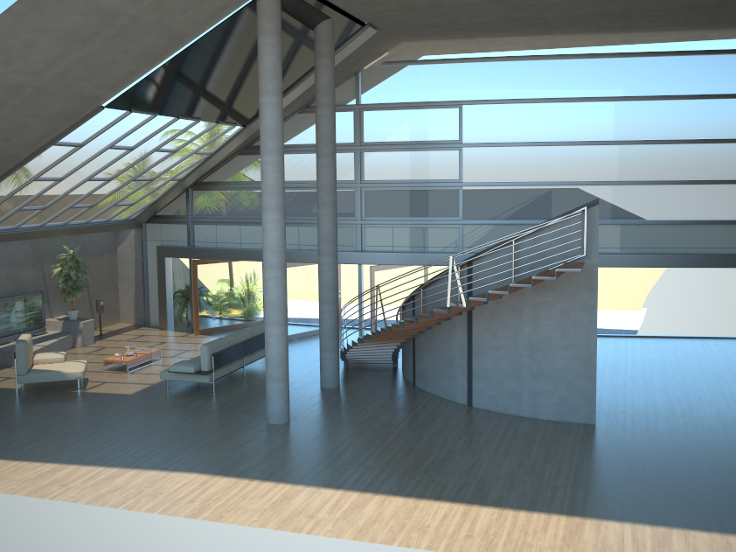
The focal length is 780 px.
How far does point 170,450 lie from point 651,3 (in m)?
11.3

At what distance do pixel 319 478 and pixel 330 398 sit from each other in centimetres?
384

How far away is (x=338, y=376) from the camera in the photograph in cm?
1508

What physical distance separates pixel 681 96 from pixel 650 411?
7486 mm

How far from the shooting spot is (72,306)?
19.5 m

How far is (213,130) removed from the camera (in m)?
17.1

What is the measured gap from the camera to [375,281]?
1828 centimetres

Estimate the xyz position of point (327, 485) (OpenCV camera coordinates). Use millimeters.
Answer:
(-525, 2723, 10176)

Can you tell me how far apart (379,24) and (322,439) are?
27.8ft

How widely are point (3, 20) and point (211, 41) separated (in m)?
3.80

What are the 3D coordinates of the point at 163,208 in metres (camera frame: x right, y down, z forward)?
(-5.52, -1.82, 21.11)

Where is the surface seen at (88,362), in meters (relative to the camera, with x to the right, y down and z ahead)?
(-6.19, 1.91, 17.46)

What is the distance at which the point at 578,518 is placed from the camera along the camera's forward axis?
9055mm

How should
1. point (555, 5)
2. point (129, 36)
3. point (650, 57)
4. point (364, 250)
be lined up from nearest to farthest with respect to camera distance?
point (129, 36)
point (555, 5)
point (650, 57)
point (364, 250)

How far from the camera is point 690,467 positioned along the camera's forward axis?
1055 centimetres

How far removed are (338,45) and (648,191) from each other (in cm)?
756

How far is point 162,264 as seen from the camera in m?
21.0

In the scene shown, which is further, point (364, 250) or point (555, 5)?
point (364, 250)

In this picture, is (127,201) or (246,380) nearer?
(246,380)

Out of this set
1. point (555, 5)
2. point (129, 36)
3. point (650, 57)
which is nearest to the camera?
point (129, 36)

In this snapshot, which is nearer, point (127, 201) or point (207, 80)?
point (207, 80)

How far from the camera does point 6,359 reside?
56.7 feet

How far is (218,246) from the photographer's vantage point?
20.3m
